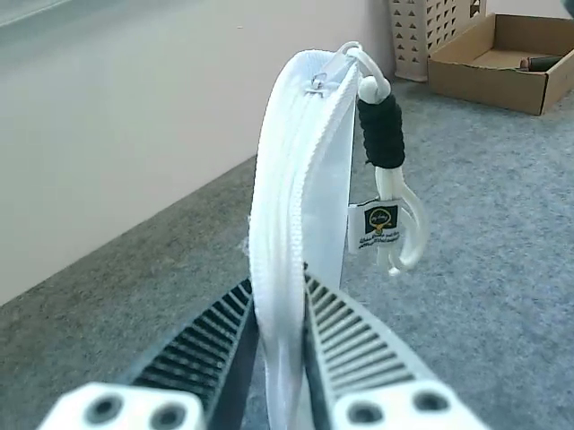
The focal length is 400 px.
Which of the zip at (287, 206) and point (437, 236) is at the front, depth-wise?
the zip at (287, 206)
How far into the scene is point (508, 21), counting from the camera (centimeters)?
60.2 centimeters
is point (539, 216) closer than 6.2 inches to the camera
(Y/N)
N
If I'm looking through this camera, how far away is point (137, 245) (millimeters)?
473 millimeters
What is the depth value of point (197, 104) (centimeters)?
48.8 centimeters
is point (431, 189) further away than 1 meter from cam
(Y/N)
N
